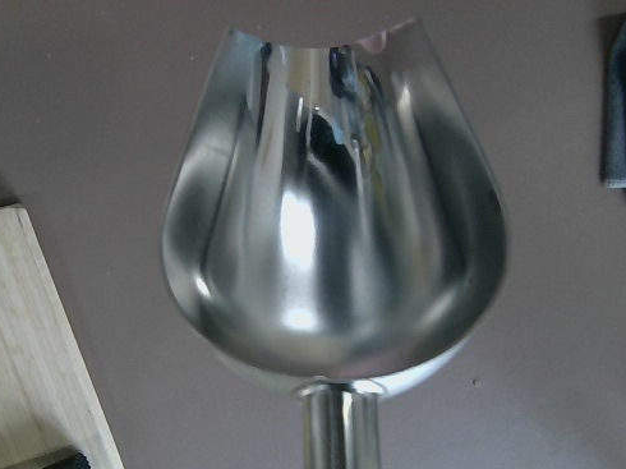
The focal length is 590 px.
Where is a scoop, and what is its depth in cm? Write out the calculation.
Pixel: (334, 235)
Edges: (163, 253), (459, 345)
Apparent span = √((459 - 163)² + (345 - 253)²) = 310 px
Physical span ≈ 7.1 cm
Depth = focal length · physical span / apparent span = 590 · 7.1 / 310 = 13.5 cm
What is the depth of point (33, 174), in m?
0.366
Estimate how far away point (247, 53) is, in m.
0.139
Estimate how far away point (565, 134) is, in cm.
40.5
